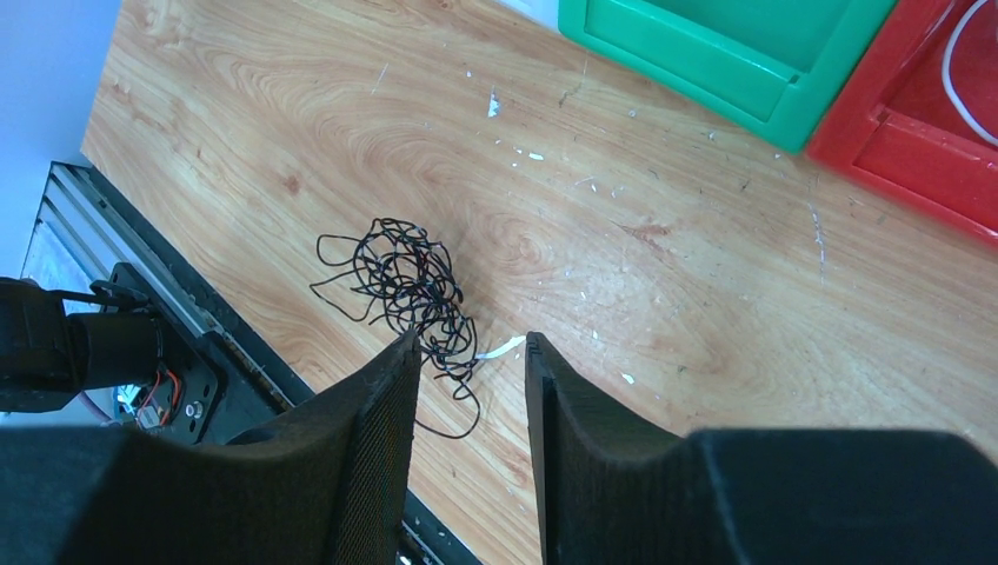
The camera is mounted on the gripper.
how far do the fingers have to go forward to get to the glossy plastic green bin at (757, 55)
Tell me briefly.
9.9 cm.
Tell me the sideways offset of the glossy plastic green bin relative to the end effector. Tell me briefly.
Estimate: 10.1 cm right.
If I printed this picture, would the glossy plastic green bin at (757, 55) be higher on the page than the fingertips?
Yes.
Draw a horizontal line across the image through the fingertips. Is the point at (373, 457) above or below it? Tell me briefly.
The point at (373, 457) appears below the fingertips in the image.
